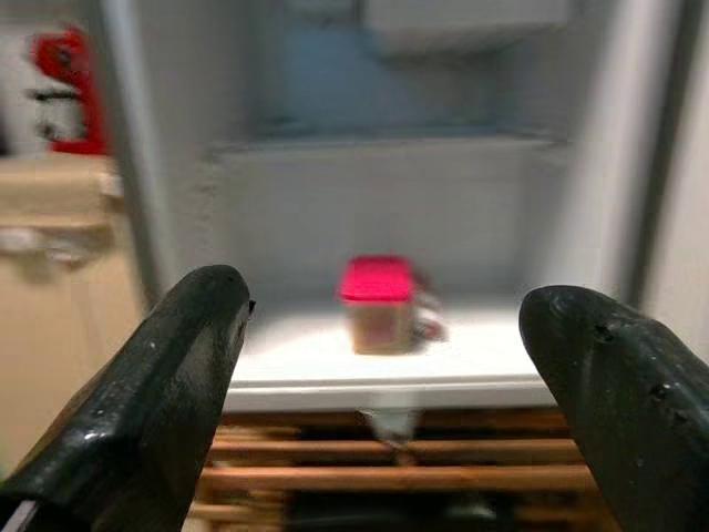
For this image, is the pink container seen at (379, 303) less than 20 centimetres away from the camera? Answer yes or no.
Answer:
no
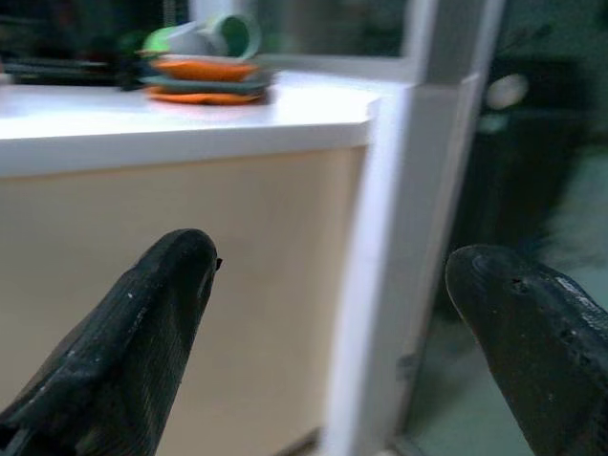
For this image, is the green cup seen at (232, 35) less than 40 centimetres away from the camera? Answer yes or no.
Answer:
no
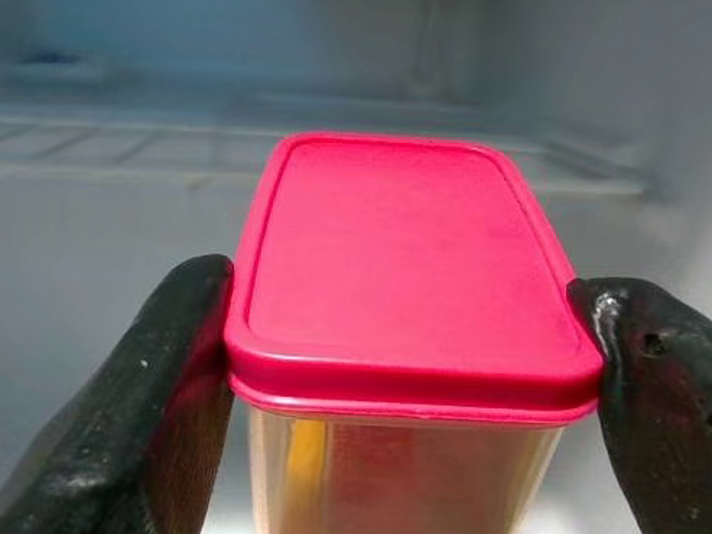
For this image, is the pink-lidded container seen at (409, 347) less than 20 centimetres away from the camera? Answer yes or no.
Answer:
yes
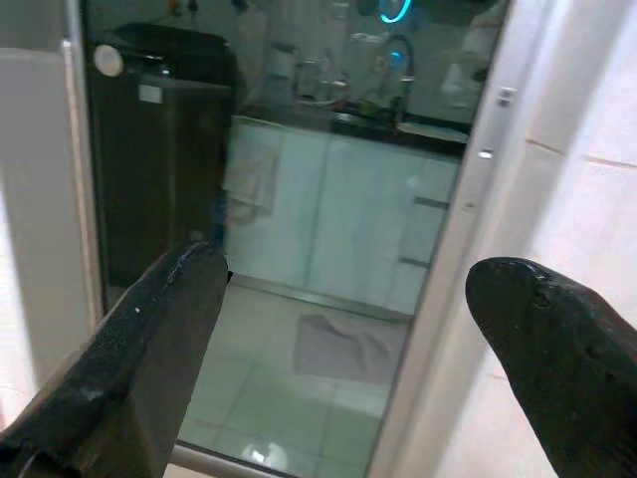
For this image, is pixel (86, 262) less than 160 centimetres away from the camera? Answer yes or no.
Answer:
yes
